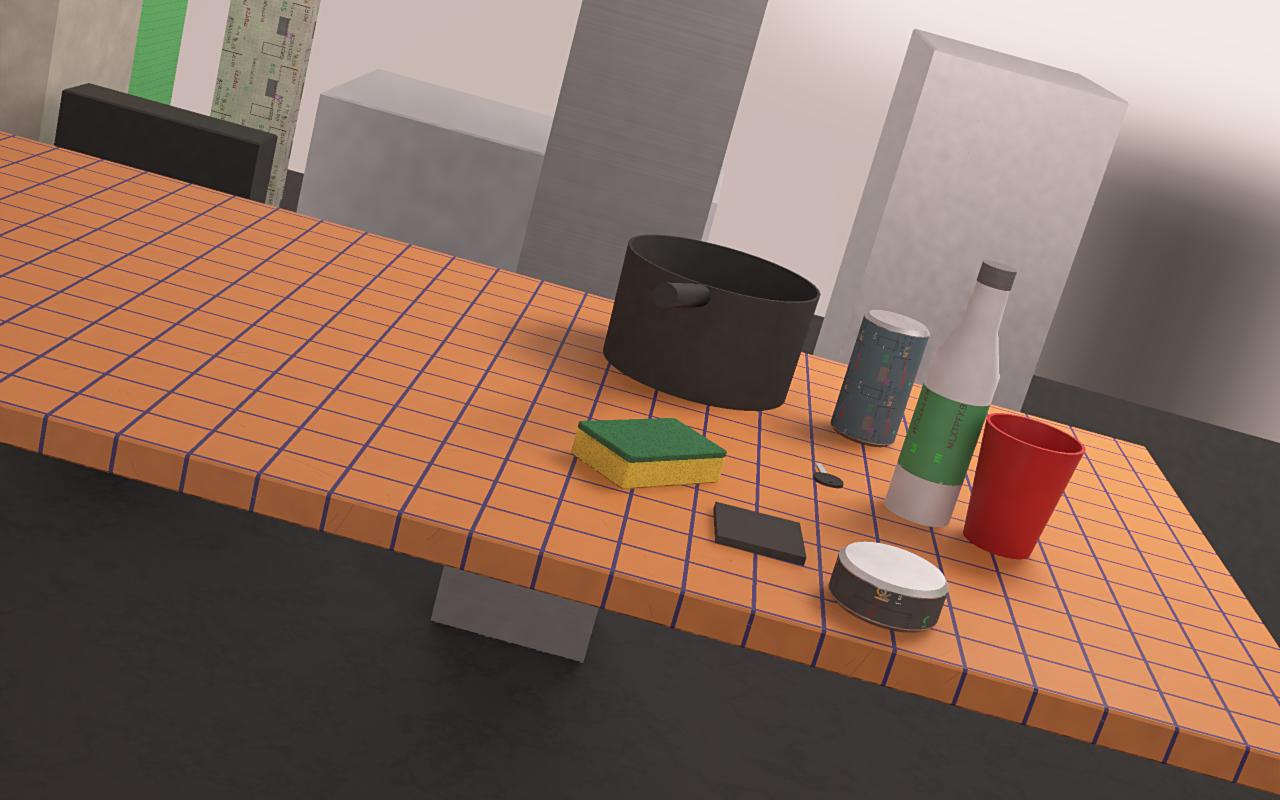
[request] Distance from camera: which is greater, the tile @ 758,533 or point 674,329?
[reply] Point 674,329
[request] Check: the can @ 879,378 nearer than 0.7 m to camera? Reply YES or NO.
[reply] NO
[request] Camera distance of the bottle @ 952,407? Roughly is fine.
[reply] Roughly 1.4 m
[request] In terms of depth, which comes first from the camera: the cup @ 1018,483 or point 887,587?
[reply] Point 887,587
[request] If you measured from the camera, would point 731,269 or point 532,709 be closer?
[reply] Point 731,269
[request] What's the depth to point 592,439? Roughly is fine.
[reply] Roughly 1.3 m
